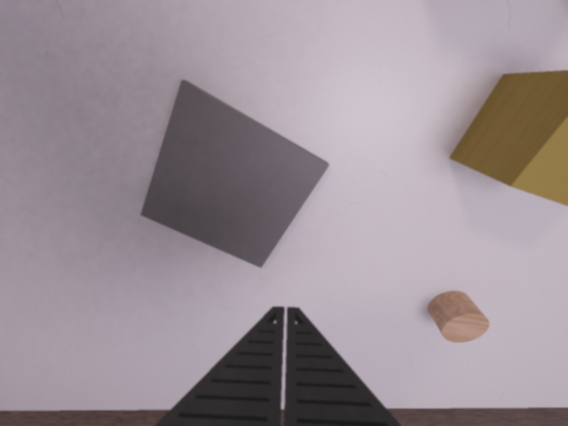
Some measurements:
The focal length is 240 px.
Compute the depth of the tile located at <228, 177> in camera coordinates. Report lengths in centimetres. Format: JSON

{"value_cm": 14.3}

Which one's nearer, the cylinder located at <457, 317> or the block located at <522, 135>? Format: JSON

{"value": "block"}

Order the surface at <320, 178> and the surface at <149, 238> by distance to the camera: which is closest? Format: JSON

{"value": "surface at <320, 178>"}

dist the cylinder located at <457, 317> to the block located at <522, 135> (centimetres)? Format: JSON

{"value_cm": 13.0}

